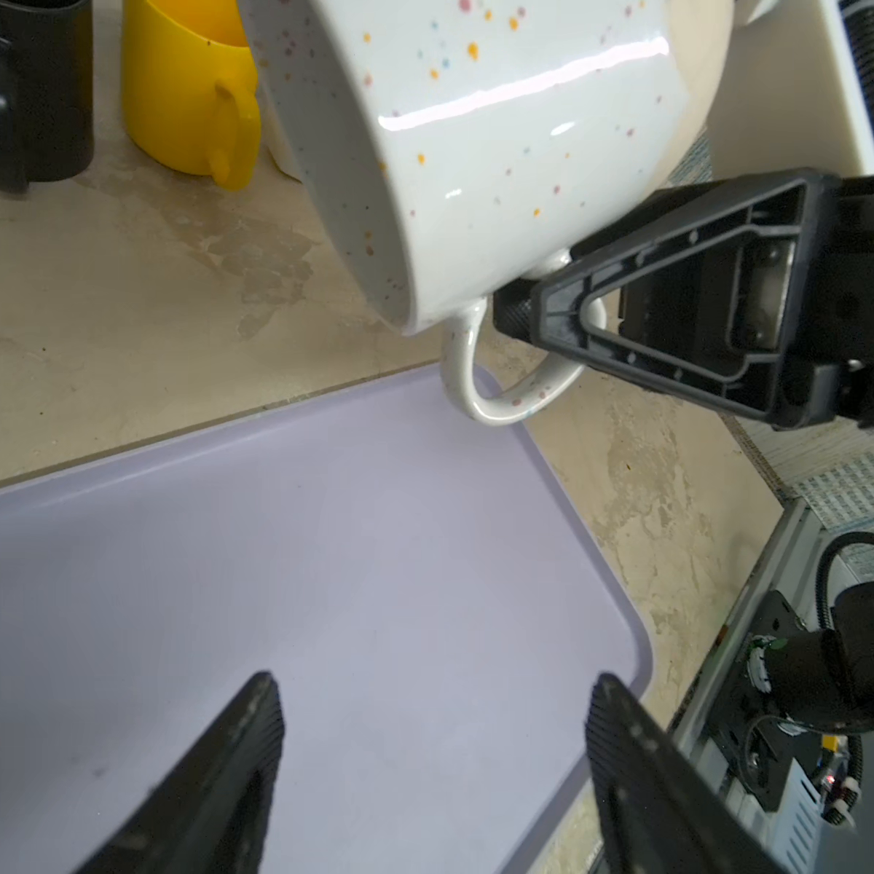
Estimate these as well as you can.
If two balls were rolled at equal speed straight from the camera, one to the black mug at (4, 56) and one to the speckled mug at (484, 125), which object would be hit later, the speckled mug at (484, 125) or the black mug at (4, 56)?
Answer:
the black mug
After turning the printed photo 360 degrees, which side of the speckled mug at (484, 125) is the yellow mug at (188, 62) on, right or left?
Answer:
left
Cutting a taut straight cable from the camera to each object, which object, the speckled mug at (484, 125) or the yellow mug at (188, 62), gets the shorter cable?
Answer:
the speckled mug
Is pulling the speckled mug at (484, 125) to the left in the photo a way to move it away from the black mug at (4, 56)?
Answer:
no
Which side of the frame, left or right, is free of the black mug at (4, 56)?
Answer:
right
